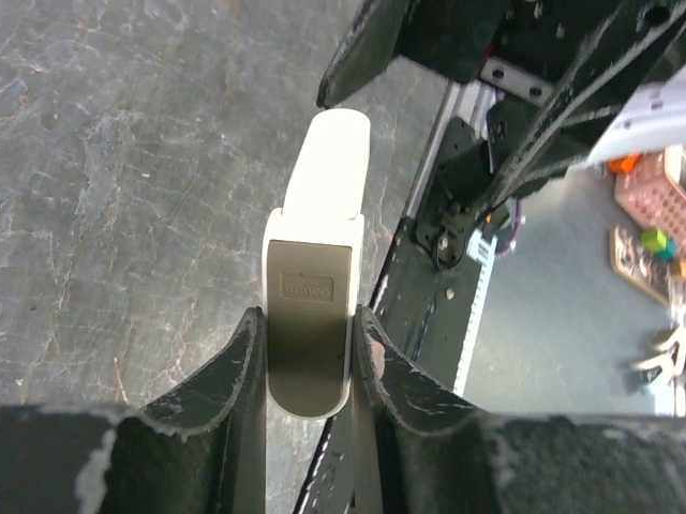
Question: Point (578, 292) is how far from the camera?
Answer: approximately 62.7 cm

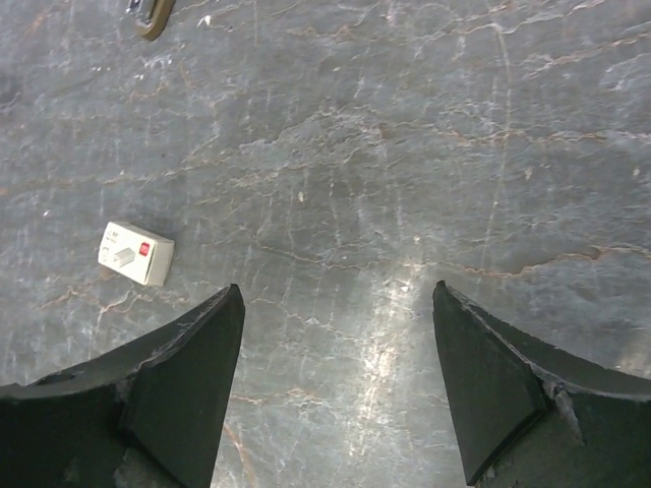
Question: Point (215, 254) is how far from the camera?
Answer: approximately 27.7 cm

